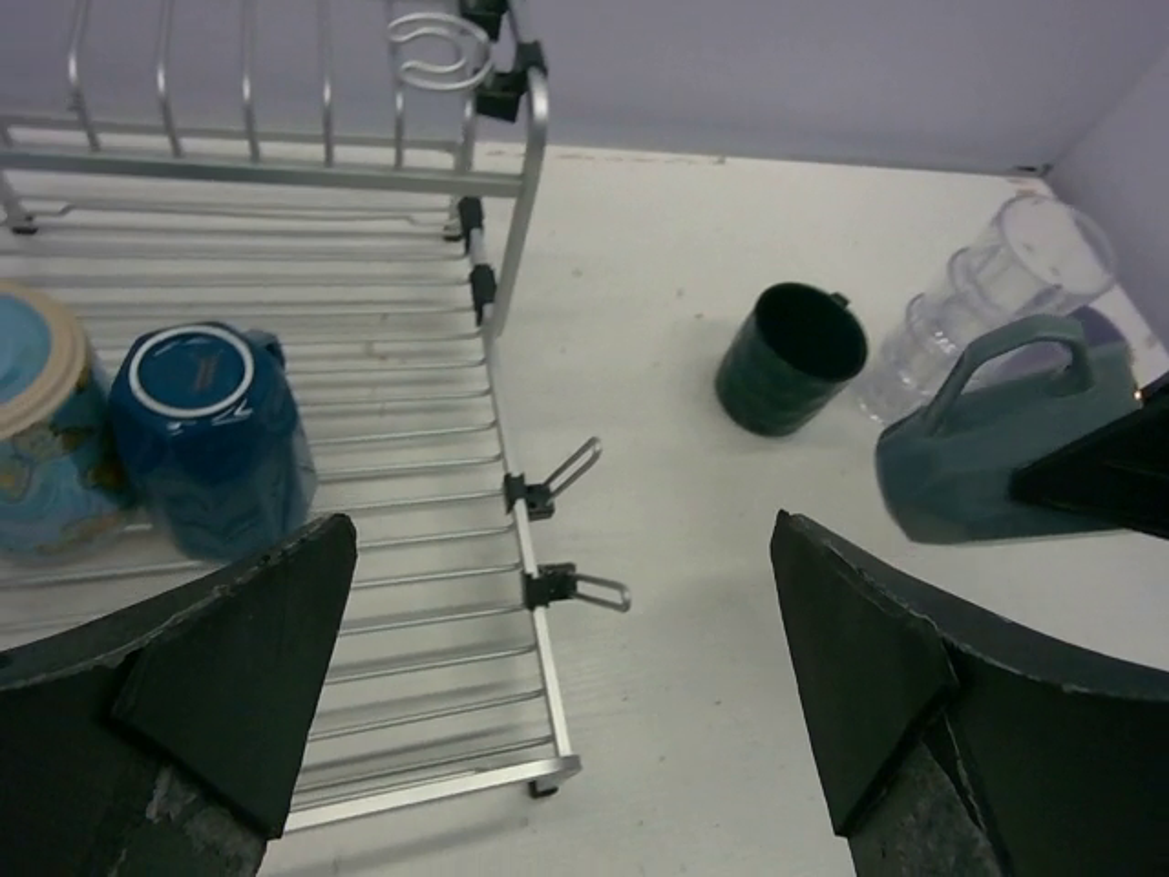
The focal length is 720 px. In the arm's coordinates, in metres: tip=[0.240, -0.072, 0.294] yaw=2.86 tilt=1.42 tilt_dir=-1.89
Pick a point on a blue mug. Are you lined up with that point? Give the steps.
Blue mug: at (209, 433)
Going straight down, the gripper lands at: (455, 772)
Error right in the image ≈ -0.119 m
Error up in the image ≈ 0.100 m
Image right, in the arm's axes = (cos(yaw), sin(yaw)) = (cos(2.86), sin(2.86)) = (-0.961, 0.278)
Image up, in the arm's axes = (-sin(yaw), cos(yaw)) = (-0.278, -0.961)
Move = error right * image right + error up * image up = -0.119 * (-0.961, 0.278) + 0.100 * (-0.278, -0.961) = (0.087, -0.129) m
Target = tip + move = (0.240, -0.072) + (0.087, -0.129) = (0.327, -0.201) m
Distance to move = sqrt(0.087^2 + (-0.129)^2) = 0.156 m
Lined up (within 0.02 m)? 0.156 >= 0.02, so no
